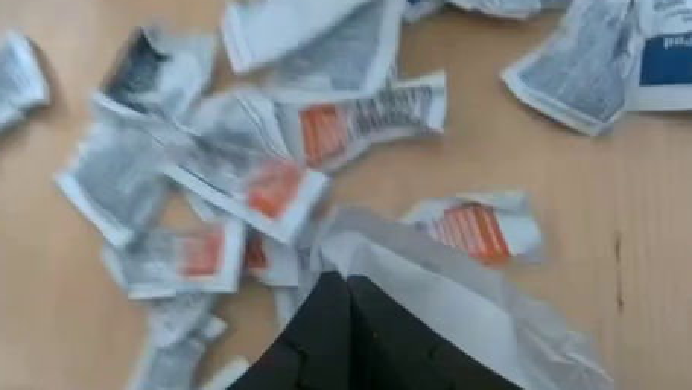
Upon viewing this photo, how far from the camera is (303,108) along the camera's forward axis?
176mm

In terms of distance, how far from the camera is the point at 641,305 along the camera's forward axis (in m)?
0.146

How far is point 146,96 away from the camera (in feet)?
0.630

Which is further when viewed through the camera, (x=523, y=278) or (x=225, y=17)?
(x=225, y=17)

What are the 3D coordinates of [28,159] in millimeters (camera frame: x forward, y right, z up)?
(199, -136, 16)

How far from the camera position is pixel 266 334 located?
0.159 metres

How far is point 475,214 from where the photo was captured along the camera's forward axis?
16.0cm

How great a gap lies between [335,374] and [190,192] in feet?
0.414

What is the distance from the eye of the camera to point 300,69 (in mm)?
183

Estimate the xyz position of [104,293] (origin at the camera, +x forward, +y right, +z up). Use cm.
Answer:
(17.4, -9.0, -3.6)

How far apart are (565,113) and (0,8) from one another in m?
0.255

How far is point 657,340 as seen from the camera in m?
0.142

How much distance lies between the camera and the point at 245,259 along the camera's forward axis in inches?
6.47

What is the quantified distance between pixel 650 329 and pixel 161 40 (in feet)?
0.655

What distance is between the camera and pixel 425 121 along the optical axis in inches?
6.38

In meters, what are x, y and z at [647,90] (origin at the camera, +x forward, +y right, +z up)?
(0.161, 0.091, 0.031)

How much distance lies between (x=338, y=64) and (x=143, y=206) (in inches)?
3.45

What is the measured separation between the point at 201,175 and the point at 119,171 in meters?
0.037

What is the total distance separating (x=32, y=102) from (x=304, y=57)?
0.121 metres

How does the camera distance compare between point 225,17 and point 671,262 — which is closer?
point 671,262
